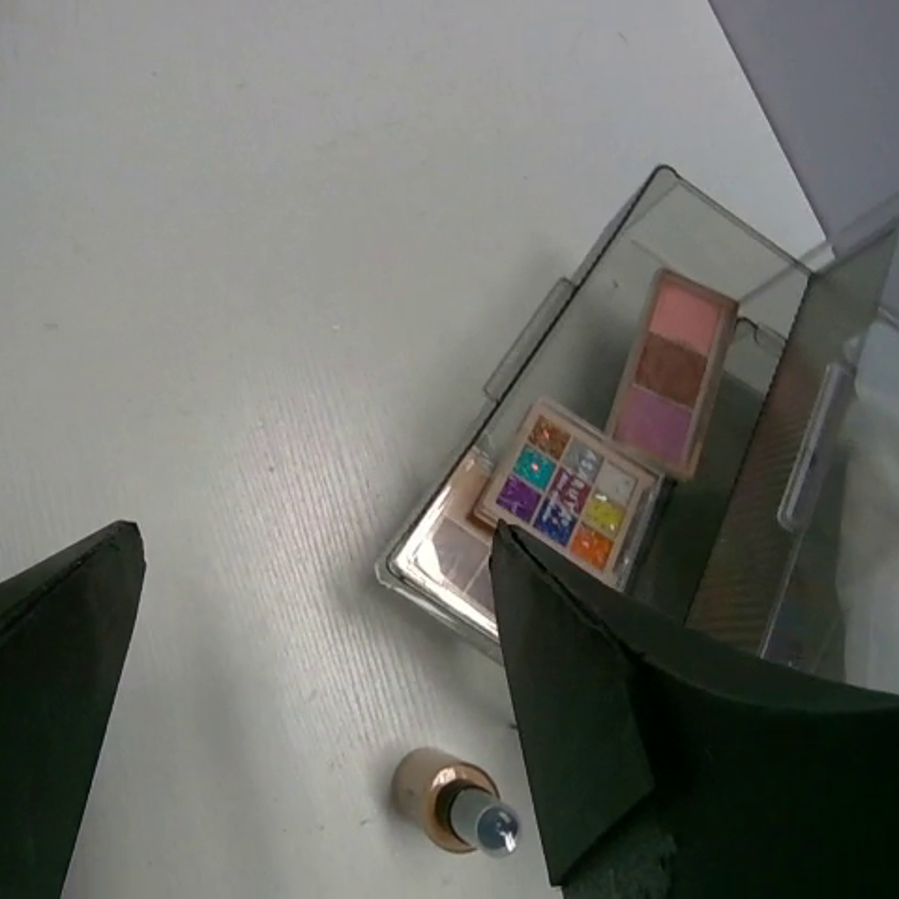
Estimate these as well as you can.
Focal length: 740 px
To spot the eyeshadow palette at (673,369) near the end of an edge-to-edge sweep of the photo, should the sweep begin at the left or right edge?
left

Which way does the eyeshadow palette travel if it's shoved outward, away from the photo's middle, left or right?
right

